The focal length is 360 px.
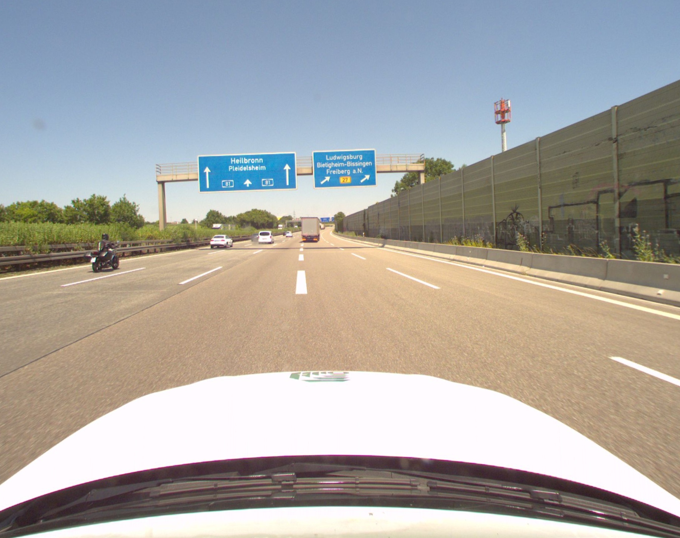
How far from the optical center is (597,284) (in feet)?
34.7

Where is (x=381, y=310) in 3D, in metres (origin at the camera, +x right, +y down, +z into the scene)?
(0.80, 0.79, 7.48)

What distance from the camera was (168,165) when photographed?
33.4 metres

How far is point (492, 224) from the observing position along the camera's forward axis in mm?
20676

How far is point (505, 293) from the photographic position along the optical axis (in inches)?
375

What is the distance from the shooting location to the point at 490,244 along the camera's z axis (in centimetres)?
1836

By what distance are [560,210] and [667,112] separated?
522 cm

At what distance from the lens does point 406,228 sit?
37.4 meters

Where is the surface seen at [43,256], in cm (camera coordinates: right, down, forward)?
(-1376, -55, 1595)

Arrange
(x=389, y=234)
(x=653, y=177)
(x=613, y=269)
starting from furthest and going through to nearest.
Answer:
(x=389, y=234) → (x=653, y=177) → (x=613, y=269)

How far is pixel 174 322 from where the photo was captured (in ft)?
20.8

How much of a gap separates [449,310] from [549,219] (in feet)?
36.4

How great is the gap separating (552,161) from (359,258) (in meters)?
10.9

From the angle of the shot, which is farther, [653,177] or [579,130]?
[579,130]

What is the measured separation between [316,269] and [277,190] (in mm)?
19835

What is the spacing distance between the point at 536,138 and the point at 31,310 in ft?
60.7

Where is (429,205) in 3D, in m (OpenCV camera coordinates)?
(7.32, -5.31, 30.51)

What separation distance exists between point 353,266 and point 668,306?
10947mm

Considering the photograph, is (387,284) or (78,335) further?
(387,284)

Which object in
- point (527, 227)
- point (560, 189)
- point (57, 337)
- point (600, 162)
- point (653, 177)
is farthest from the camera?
point (527, 227)

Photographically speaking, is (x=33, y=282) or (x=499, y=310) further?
(x=33, y=282)

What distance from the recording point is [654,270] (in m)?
9.00

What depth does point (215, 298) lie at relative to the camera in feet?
28.6
